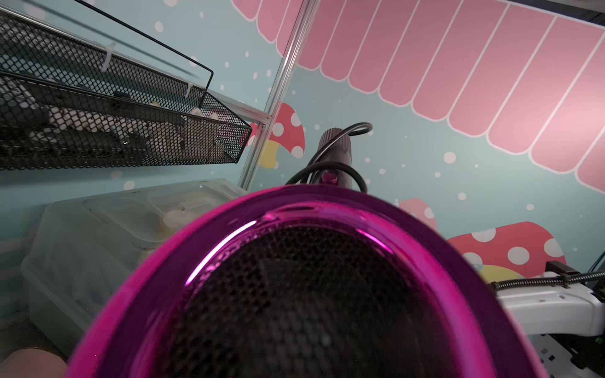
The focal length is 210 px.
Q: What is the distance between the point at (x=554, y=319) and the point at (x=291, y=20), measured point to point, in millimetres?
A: approx. 864 mm
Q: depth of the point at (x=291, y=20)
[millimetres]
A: approx. 680 mm
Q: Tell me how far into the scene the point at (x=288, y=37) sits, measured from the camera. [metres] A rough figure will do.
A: approx. 0.70 m
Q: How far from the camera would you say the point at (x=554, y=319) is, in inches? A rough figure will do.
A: approx. 11 in
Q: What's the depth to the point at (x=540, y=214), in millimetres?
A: approx. 547 mm
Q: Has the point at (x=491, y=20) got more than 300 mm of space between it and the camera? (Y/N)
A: Y
